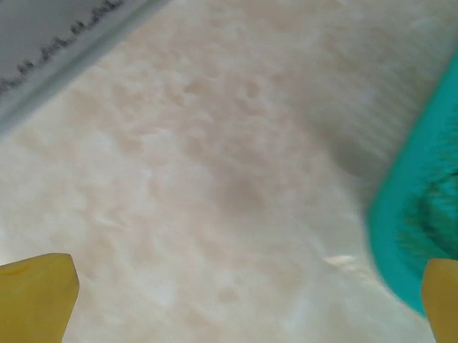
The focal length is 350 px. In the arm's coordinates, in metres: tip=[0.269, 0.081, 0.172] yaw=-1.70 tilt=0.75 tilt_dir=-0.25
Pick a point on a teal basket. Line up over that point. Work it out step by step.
Teal basket: pixel (456, 198)
Spot straight below the gripper: (223, 260)
Error right in the image ≈ 0.176 m
Error up in the image ≈ 0.046 m
Image right, in the arm's axes = (cos(yaw), sin(yaw)) = (cos(-1.70), sin(-1.70)) = (-0.129, -0.992)
Image up, in the arm's axes = (-sin(yaw), cos(yaw)) = (0.992, -0.129)
Move = error right × image right + error up × image up = 0.176 × (-0.129, -0.992) + 0.046 × (0.992, -0.129) = (0.023, -0.181) m
Goal = tip + move = (0.269, 0.081) + (0.023, -0.181) = (0.292, -0.100) m
Length of the move = √(0.023² + (-0.181)²) = 0.182 m
Lined up to begin with (within 0.02 m)? 0.182 ≥ 0.02, so no
